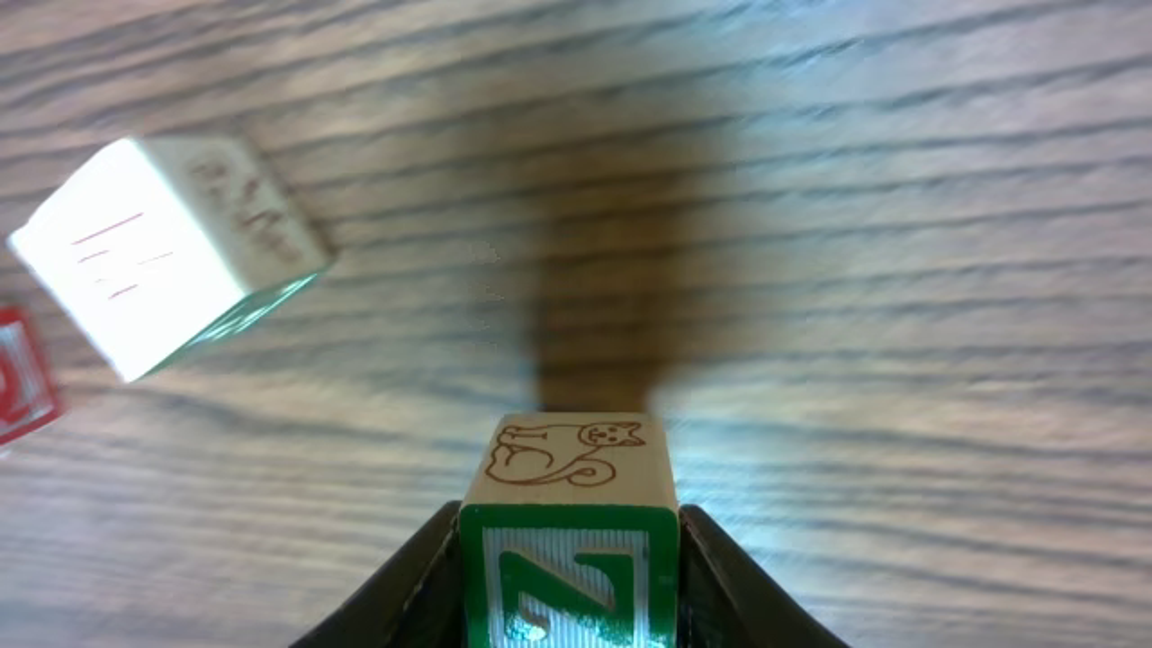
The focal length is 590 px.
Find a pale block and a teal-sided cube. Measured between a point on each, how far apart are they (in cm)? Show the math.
Pale block: at (170, 245), depth ≈ 9.2 cm
Teal-sided cube: at (569, 528), depth ≈ 8.1 cm
Offset in the image plane ≈ 7.6 cm
Depth offset = 9.2 − 8.1 = 1.1 cm
Straight-line distance = √(offset in the image plane² + depth offset²) = √(7.6² + 1.1²) = 7.7 cm
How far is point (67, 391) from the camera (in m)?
0.141
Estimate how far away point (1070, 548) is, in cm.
11.8
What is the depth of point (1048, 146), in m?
0.098
